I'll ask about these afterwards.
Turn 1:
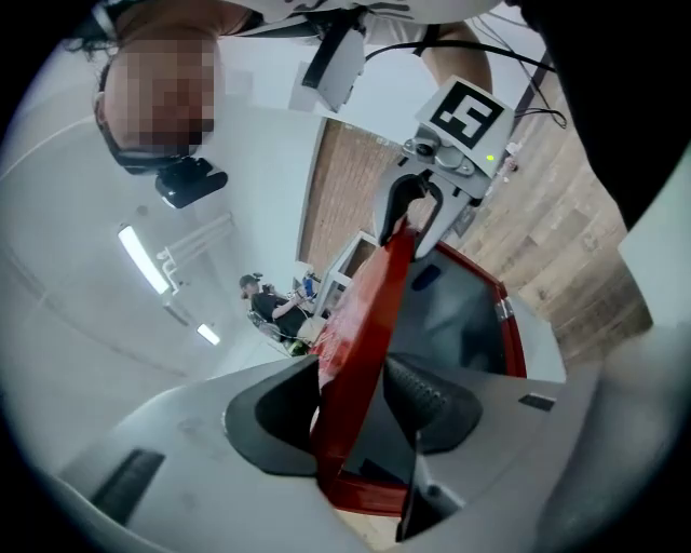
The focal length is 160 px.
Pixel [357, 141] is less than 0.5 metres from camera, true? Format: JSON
{"estimate": false}
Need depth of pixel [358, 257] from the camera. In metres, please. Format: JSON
{"estimate_m": 2.05}
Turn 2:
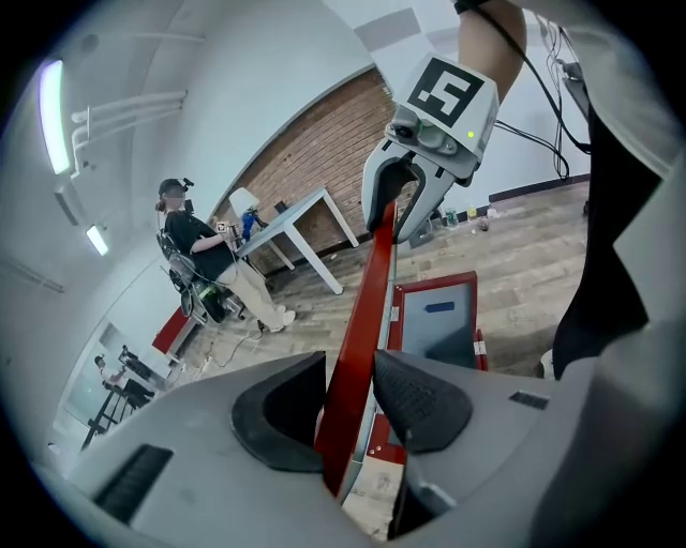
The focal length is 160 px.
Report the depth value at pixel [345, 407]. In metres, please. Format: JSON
{"estimate_m": 0.07}
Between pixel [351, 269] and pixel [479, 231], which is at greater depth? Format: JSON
{"estimate": "pixel [351, 269]"}
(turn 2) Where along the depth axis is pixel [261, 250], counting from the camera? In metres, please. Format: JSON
{"estimate_m": 2.39}
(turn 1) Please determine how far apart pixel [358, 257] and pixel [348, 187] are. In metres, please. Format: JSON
{"estimate_m": 0.86}
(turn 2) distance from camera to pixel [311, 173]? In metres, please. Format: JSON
{"estimate_m": 1.45}
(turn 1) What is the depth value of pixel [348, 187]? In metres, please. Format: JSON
{"estimate_m": 1.53}
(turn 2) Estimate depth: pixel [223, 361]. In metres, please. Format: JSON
{"estimate_m": 1.51}
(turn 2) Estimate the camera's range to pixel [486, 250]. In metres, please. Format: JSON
{"estimate_m": 0.86}
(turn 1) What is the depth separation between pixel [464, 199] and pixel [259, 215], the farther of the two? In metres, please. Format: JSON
{"estimate_m": 1.90}
